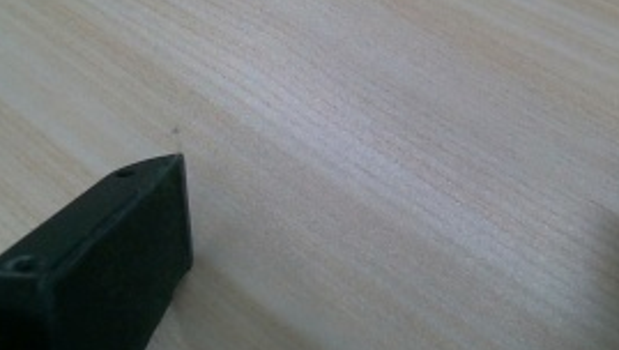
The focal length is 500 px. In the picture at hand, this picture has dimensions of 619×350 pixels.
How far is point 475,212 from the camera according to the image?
0.332 feet

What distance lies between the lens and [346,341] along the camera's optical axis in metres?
0.095

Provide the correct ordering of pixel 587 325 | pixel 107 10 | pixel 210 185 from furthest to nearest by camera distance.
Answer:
1. pixel 107 10
2. pixel 210 185
3. pixel 587 325

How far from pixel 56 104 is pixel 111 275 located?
73mm

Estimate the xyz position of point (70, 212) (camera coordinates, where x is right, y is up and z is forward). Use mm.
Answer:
(-30, -5, 67)

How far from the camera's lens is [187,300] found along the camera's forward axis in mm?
101

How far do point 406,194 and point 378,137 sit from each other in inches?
0.58

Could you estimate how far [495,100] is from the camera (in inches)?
4.36

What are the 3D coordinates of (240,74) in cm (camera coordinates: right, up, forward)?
(-1.6, 2.4, 12.1)

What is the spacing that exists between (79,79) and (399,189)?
0.265ft

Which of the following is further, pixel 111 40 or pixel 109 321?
pixel 111 40

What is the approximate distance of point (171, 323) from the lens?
3.94 inches

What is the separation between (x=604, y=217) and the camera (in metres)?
0.098

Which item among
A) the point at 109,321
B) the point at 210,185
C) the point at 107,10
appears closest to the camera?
the point at 109,321

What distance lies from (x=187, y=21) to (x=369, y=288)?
81 millimetres

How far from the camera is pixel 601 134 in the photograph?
0.343 ft

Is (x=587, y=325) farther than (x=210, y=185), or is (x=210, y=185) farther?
(x=210, y=185)

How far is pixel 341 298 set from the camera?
0.321 feet

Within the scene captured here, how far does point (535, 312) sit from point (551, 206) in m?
0.022

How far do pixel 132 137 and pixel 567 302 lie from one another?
9.8 cm

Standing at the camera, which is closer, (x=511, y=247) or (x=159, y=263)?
(x=159, y=263)

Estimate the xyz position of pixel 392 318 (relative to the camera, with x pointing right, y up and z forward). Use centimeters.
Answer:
(1.6, -2.7, 9.5)

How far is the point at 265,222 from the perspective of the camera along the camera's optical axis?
106 millimetres
